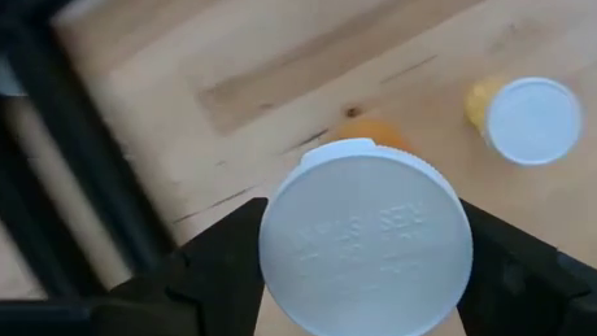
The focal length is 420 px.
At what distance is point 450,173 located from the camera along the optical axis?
196 millimetres

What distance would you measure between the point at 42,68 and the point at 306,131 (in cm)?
14.2

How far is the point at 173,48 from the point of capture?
213 mm

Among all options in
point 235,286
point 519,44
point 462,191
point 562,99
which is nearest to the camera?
point 235,286

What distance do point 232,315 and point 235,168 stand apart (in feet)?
0.48

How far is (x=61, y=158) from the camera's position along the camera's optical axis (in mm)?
241

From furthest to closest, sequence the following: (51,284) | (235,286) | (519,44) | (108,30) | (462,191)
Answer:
(51,284) > (108,30) > (462,191) > (519,44) > (235,286)

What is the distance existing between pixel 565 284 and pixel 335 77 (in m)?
0.15

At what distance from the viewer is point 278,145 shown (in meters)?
0.21

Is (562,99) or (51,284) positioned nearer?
(562,99)

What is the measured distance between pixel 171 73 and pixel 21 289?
0.626 ft

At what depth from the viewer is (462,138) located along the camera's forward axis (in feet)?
0.63

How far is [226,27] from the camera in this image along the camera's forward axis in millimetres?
204

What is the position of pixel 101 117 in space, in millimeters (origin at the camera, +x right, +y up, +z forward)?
(-106, 28, 231)

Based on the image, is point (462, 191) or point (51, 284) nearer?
point (462, 191)

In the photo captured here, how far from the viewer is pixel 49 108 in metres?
0.23

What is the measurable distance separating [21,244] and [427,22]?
0.26 metres

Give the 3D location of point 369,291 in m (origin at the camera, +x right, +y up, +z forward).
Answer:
(0.016, -0.028, 0.096)

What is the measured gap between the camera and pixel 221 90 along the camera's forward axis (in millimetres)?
212

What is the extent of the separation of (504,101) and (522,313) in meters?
0.08

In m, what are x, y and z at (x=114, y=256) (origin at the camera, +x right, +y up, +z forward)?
(-0.103, -0.050, 0.245)

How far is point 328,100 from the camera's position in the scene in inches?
7.93

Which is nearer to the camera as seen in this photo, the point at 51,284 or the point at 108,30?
the point at 108,30
